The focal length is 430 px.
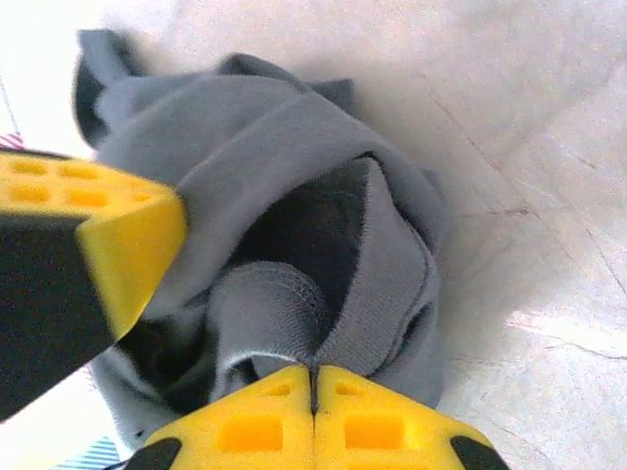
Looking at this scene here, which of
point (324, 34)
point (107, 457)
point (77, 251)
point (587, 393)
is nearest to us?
point (77, 251)

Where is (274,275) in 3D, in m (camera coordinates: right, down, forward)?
(-0.012, 0.012, 0.128)

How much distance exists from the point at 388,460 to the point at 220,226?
8.5 centimetres

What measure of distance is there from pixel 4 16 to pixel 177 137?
0.45m

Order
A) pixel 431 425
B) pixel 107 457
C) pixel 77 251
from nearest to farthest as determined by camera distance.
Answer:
pixel 431 425
pixel 77 251
pixel 107 457

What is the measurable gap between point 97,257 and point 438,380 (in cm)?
13.6

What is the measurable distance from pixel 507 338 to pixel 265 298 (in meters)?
0.09

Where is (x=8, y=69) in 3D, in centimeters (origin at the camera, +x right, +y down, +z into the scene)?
(-36.3, -19.7, 49.6)

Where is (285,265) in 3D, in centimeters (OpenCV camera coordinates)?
(-0.9, 0.9, 13.1)

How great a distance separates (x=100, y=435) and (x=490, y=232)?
80.3 centimetres

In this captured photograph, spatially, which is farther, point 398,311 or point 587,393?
point 587,393

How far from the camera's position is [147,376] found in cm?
18.4

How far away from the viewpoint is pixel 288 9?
0.587ft

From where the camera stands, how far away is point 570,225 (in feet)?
0.43

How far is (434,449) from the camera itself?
0.06 meters

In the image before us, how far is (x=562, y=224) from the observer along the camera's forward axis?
0.13 m

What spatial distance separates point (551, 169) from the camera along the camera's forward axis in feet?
0.42

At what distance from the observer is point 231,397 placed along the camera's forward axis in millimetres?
77

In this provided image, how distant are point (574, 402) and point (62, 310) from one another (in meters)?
0.16

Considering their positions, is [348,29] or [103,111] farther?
[103,111]

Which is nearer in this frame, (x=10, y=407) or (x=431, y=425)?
(x=431, y=425)

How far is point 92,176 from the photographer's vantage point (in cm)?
12.3

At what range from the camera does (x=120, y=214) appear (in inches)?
3.99
